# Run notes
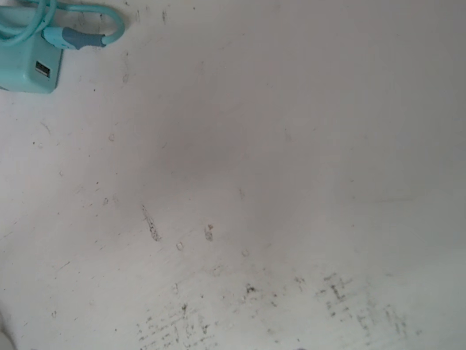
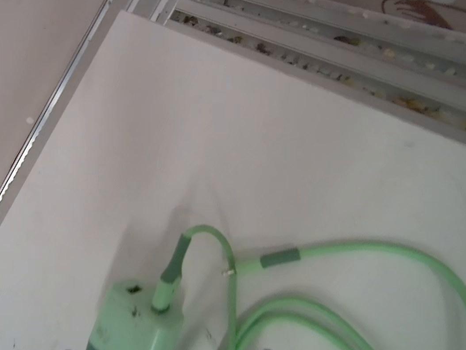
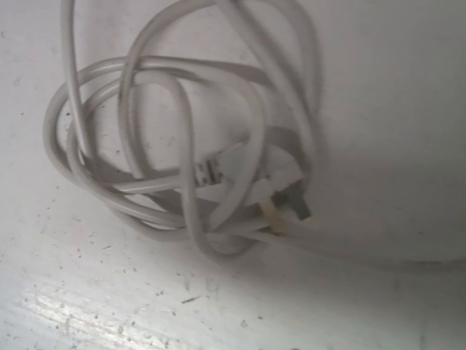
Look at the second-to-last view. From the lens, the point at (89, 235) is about 7.5 inches away.
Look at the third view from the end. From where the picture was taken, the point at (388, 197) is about 6.1 inches away.
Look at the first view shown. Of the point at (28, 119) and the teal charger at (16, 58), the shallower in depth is the teal charger at (16, 58).
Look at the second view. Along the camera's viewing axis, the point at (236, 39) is 8.9 inches out.
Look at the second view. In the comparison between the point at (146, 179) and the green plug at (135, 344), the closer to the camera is the green plug at (135, 344).
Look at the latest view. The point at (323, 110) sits 7.1 inches from the camera.
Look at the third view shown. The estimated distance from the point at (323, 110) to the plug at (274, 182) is 2.4 inches.
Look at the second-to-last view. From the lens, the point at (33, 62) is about 9.0 inches away.
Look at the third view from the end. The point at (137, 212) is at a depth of 6.4 inches.
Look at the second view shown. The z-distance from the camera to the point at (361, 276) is 5.9 inches.
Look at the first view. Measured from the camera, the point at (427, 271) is 5.9 inches away.
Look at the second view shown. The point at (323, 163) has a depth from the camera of 6.5 inches.
